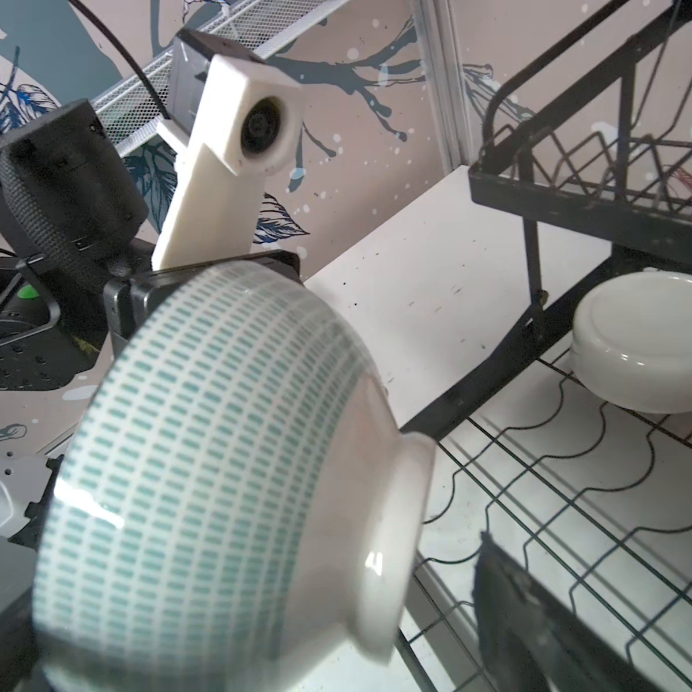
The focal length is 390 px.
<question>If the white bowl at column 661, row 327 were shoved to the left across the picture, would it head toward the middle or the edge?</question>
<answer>the middle</answer>
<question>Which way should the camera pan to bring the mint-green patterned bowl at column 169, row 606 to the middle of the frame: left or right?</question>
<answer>left</answer>
